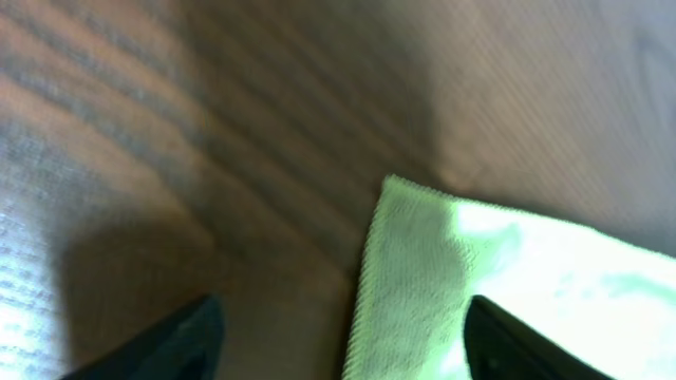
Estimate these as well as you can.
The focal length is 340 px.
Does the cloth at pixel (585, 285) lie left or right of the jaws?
I'm going with right.
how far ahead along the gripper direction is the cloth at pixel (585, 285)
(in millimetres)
About 84 mm, forward only.
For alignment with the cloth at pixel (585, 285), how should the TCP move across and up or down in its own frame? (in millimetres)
The gripper should go 144 mm to the right and 65 mm down.
